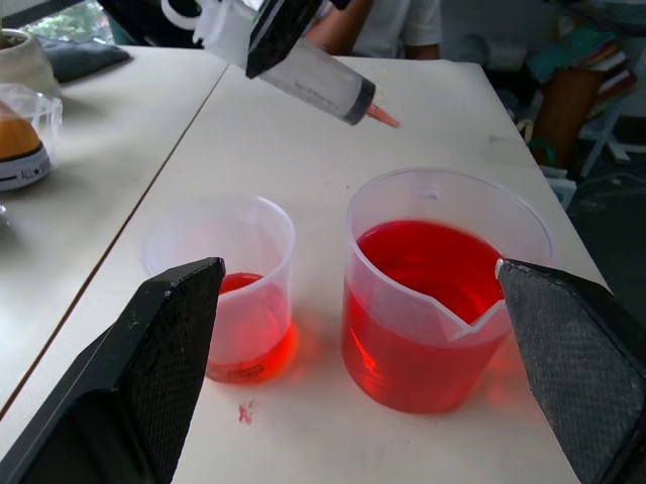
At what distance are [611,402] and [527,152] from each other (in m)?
0.420

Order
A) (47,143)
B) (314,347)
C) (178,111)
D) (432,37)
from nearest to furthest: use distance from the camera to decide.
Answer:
(314,347) → (47,143) → (178,111) → (432,37)

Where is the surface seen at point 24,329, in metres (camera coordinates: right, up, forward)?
(-0.189, -0.054, 0.249)

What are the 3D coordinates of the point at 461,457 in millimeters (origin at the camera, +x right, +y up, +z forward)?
(69, -107, 198)

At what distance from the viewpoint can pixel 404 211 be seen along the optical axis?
0.213m

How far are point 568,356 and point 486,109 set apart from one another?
1.618 ft

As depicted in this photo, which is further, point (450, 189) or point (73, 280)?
point (73, 280)

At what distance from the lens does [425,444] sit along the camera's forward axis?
0.203 meters

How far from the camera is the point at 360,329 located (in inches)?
7.37

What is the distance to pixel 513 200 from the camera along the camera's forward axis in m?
0.191

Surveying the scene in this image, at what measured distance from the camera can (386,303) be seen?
0.159 meters

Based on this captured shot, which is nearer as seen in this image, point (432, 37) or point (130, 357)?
point (130, 357)

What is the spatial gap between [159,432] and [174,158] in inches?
14.85

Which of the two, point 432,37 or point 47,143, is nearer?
point 47,143

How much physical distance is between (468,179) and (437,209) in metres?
0.022

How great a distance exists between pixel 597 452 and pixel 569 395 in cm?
1.0

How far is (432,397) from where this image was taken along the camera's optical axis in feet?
0.644

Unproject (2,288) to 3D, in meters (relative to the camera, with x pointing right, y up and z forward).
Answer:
(-0.221, -0.031, 0.271)

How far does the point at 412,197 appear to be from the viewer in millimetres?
211

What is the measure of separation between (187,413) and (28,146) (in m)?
0.367

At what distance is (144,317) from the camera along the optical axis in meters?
0.067

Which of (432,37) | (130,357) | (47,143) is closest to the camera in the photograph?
(130,357)

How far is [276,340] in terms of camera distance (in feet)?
0.710
